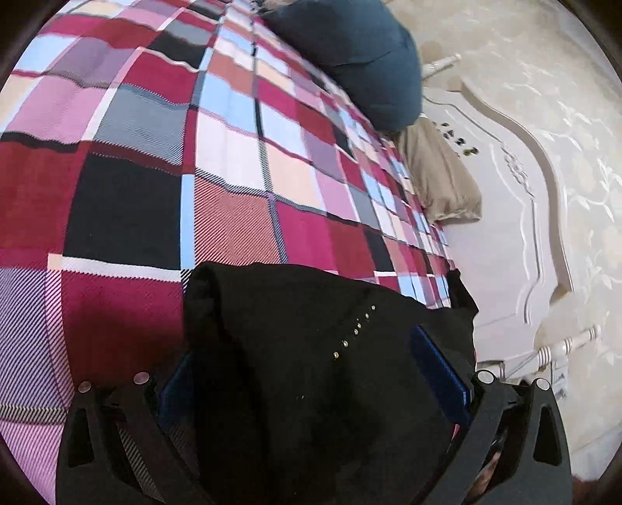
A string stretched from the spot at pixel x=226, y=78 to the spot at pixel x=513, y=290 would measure 100.4 centimetres.
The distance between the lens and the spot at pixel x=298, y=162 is 21.3 centimetres.
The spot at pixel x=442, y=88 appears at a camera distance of 84.5 centimetres.
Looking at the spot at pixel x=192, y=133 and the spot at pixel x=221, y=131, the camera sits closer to the spot at pixel x=192, y=133.
